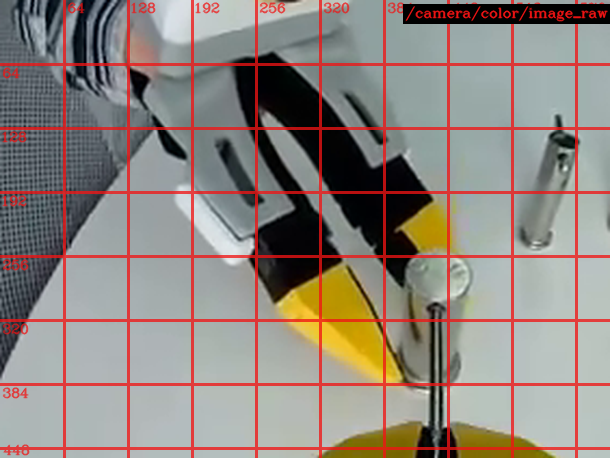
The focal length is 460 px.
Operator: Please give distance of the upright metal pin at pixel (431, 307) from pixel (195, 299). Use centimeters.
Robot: 13.0 cm
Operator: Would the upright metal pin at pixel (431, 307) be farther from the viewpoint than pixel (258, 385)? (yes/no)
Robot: no
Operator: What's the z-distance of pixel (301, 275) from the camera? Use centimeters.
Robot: 14.3 cm
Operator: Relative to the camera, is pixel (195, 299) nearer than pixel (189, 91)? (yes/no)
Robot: no
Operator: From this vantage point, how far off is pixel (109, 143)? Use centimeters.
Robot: 32.5 cm
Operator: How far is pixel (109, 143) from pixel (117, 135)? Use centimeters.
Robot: 1.0 cm
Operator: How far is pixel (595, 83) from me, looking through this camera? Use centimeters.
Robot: 30.1 cm
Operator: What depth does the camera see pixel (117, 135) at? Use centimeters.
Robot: 33.1 cm
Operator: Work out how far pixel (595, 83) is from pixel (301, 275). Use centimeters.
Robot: 31.0 cm
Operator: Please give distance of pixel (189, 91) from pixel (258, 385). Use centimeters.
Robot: 11.8 cm
